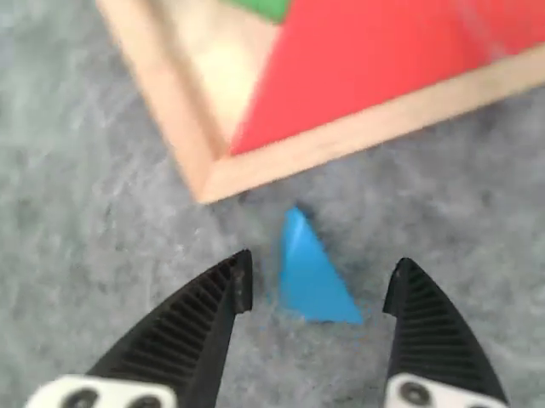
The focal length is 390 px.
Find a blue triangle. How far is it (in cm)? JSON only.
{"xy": [312, 289], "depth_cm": 11.9}
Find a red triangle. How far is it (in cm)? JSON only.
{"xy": [347, 55], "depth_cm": 9.7}
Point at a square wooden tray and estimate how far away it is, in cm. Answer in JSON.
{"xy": [196, 106], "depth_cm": 9.8}
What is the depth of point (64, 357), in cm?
12.9
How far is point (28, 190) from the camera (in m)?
0.108
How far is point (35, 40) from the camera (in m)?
0.094
